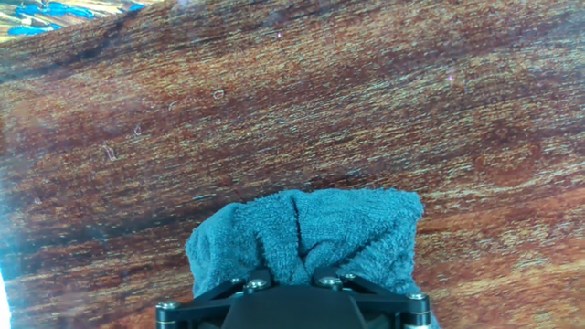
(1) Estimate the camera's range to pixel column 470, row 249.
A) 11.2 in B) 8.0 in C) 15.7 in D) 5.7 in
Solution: A
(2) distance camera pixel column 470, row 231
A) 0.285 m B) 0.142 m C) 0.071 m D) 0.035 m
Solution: A
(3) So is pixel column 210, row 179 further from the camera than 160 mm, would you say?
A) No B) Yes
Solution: B
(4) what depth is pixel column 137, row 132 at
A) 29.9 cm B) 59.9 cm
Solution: A
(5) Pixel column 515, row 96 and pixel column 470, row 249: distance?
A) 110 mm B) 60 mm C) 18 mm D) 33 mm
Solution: A
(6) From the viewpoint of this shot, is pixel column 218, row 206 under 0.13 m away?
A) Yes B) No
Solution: B
